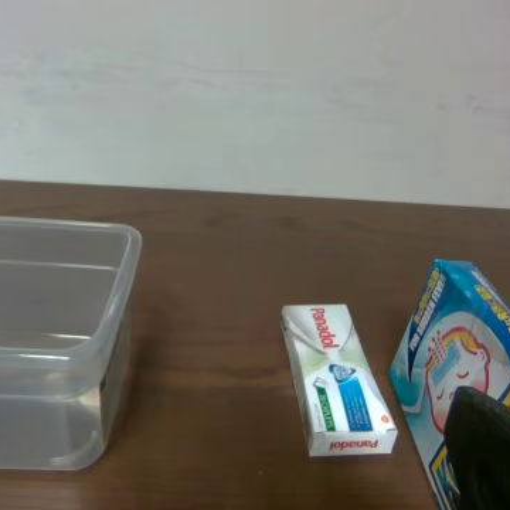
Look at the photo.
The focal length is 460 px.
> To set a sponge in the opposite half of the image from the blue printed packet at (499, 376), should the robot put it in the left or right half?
left
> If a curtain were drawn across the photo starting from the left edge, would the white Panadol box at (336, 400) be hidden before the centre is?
no
